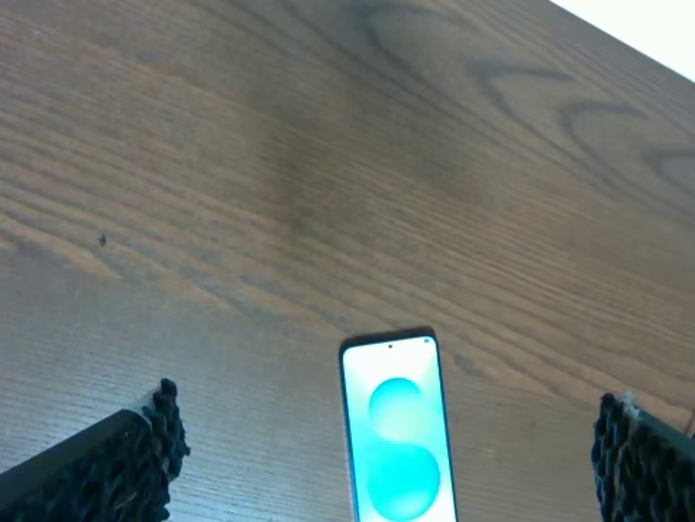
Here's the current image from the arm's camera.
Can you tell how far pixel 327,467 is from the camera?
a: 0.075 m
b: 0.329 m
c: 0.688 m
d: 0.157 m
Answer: b
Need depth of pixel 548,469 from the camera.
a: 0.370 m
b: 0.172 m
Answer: a
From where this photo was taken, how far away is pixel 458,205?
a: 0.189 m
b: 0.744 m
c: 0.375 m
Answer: c
